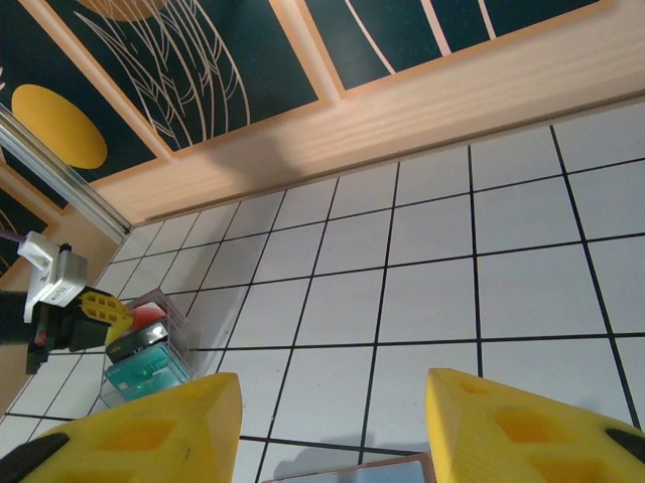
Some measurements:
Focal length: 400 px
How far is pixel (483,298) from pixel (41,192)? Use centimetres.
Just about 84.5 cm.
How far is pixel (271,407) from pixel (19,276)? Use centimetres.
Just about 61.9 cm.
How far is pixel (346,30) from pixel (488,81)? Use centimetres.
Just about 19.6 cm.
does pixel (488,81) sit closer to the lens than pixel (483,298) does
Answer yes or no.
No
